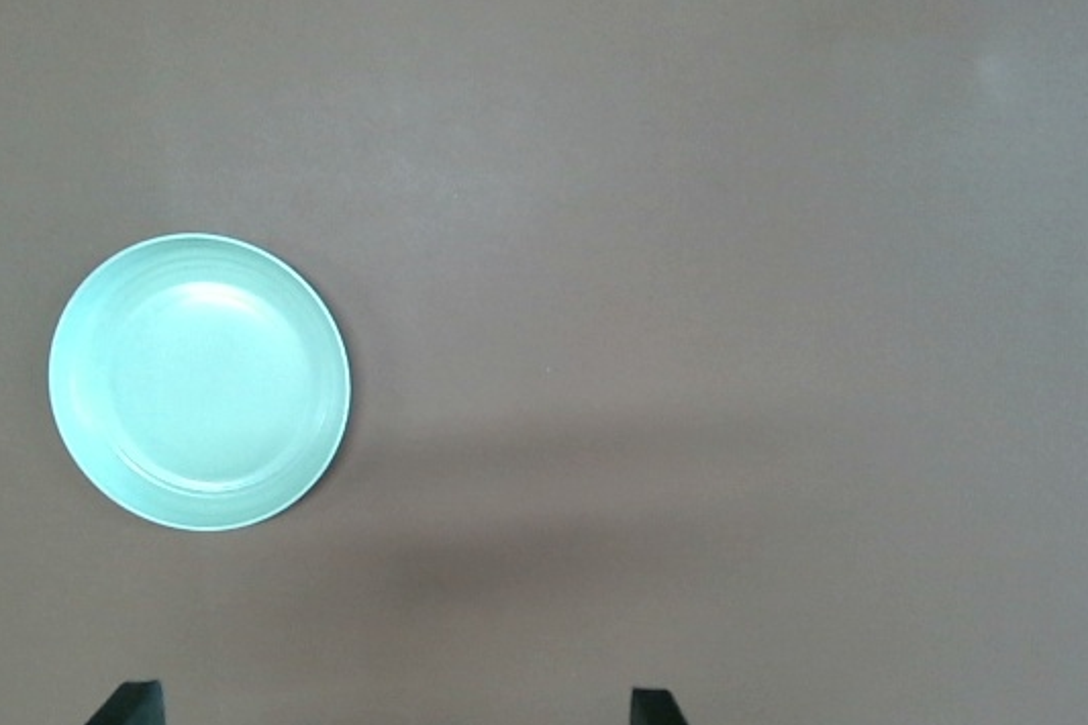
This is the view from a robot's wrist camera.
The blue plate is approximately 0.20 meters in width.
